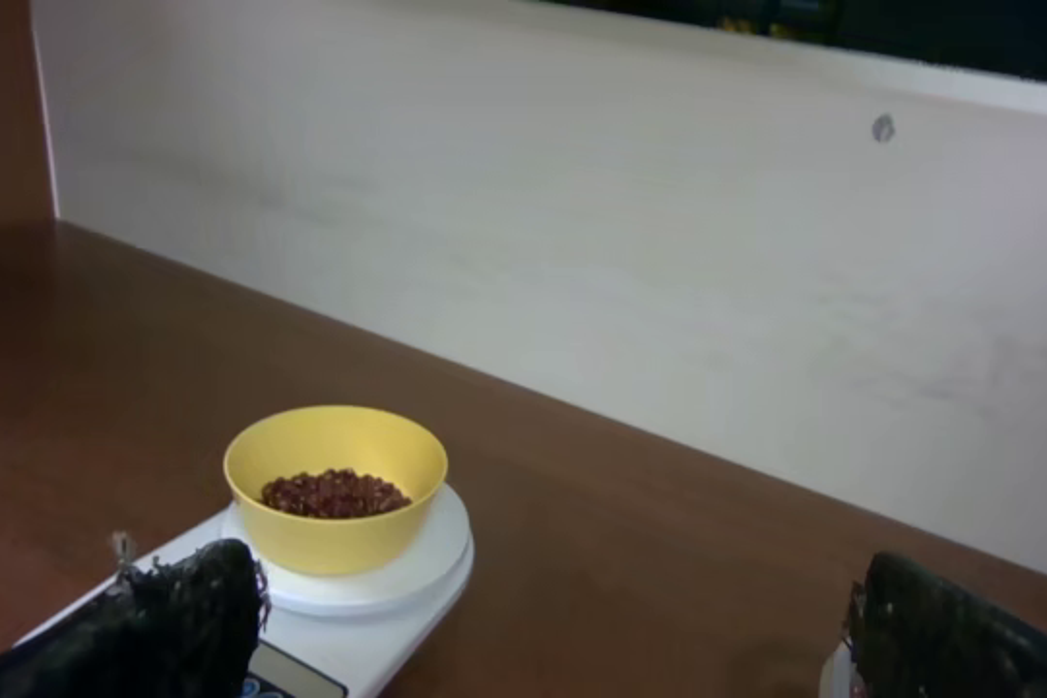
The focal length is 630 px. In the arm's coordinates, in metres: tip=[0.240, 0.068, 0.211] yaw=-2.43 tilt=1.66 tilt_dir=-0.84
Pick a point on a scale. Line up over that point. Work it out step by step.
Scale: pixel (351, 621)
Spot straight below the gripper: below the picture
Offset right in the picture ≈ -0.077 m
Offset up in the picture ≈ 0.182 m
Picture right, in the arm's axes = (cos(yaw), sin(yaw)) = (cos(-2.43), sin(-2.43)) = (-0.757, -0.653)
Picture up, in the arm's axes = (-sin(yaw), cos(yaw)) = (0.653, -0.757)
Move = offset right * picture right + offset up * picture up = -0.077 * (-0.757, -0.653) + 0.182 * (0.653, -0.757) = (0.177, -0.087) m
New position = tip + move = (0.240, 0.068) + (0.177, -0.087) = (0.417, -0.019) m
Distance to move = sqrt(0.177^2 + (-0.087)^2) = 0.197 m
Already lined up (within 0.02 m)? 0.197 >= 0.02, so no
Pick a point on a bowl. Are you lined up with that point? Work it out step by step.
Bowl: pixel (309, 439)
Spot straight below the gripper: below the picture
Offset right in the picture ≈ -0.139 m
Offset up in the picture ≈ 0.280 m
Picture right, in the arm's axes = (cos(yaw), sin(yaw)) = (cos(-2.43), sin(-2.43)) = (-0.757, -0.653)
Picture up, in the arm's axes = (-sin(yaw), cos(yaw)) = (0.653, -0.757)
Move = offset right * picture right + offset up * picture up = -0.139 * (-0.757, -0.653) + 0.280 * (0.653, -0.757) = (0.288, -0.121) m
New position = tip + move = (0.240, 0.068) + (0.288, -0.121) = (0.528, -0.053) m
Distance to move = sqrt(0.288^2 + (-0.121)^2) = 0.312 m
Lined up (within 0.02 m)? 0.312 >= 0.02, so no
